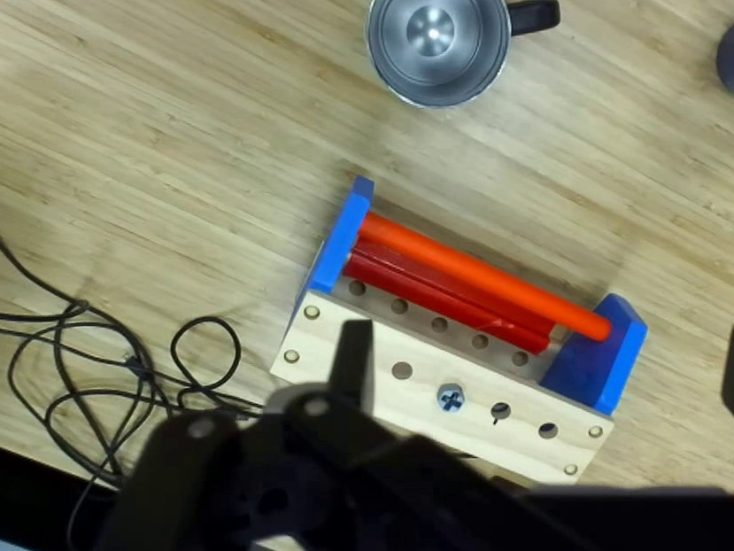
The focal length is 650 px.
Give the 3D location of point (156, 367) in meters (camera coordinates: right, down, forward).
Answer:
(-0.193, 0.085, 0.627)

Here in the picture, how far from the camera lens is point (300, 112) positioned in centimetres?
52.9

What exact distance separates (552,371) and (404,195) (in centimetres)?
21.0

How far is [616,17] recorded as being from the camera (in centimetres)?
48.1

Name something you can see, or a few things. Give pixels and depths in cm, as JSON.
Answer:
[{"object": "handled flask", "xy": [438, 32], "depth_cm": 41.6}]

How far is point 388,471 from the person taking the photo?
91mm

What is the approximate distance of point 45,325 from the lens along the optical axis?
0.618 meters

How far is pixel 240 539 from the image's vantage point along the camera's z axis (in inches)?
4.58

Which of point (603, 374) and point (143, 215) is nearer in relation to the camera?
point (603, 374)

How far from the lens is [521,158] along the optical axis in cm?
52.9

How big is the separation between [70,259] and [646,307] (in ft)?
1.684

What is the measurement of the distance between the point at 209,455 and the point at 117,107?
0.495m

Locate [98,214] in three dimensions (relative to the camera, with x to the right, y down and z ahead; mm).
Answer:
(-225, -52, 575)

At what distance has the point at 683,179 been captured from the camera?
0.526 meters

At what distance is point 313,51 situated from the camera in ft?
1.673

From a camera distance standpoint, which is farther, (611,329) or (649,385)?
(649,385)

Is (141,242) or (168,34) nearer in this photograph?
(168,34)

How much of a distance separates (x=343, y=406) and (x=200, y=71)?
462 millimetres
